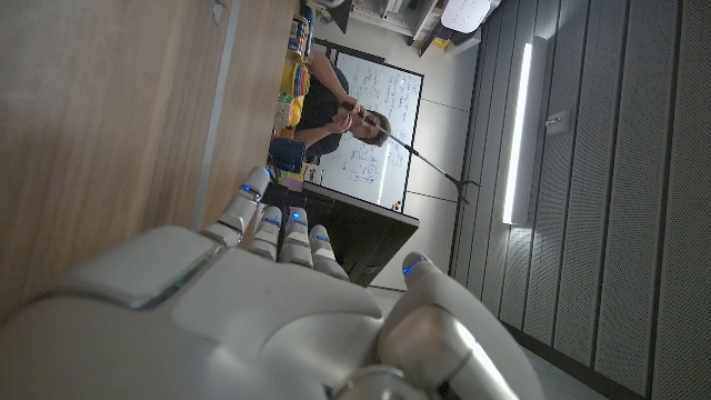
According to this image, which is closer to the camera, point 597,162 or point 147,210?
point 147,210

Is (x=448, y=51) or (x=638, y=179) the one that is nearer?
(x=638, y=179)

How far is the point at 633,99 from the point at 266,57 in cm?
170.1

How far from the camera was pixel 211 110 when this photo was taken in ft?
0.761

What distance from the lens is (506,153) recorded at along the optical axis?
75.72 inches

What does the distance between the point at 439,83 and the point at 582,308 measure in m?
1.980

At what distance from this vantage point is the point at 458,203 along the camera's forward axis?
242.6 centimetres

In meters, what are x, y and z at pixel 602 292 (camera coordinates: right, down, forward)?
(1.218, 0.388, 1.190)

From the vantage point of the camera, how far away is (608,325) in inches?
45.39

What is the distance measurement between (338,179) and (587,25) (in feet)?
5.815

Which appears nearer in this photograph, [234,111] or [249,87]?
[234,111]

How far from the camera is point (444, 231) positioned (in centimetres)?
242.2

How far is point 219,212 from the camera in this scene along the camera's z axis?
29.4 centimetres

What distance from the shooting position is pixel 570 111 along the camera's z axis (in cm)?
147.4

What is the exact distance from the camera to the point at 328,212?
24.28 inches

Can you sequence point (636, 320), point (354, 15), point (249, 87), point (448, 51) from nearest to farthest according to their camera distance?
point (249, 87) → point (636, 320) → point (354, 15) → point (448, 51)

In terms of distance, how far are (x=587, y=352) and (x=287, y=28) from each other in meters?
1.786

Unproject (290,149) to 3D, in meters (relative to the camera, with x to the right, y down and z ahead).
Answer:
(-0.157, -0.137, 0.643)

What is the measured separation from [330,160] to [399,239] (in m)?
1.314

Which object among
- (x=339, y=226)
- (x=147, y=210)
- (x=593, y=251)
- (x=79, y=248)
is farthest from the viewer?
(x=593, y=251)

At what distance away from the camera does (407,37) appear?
2.340 metres

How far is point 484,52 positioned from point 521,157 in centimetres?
127.5

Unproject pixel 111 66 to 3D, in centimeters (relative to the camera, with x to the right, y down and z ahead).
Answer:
(-11.9, -6.4, 12.2)
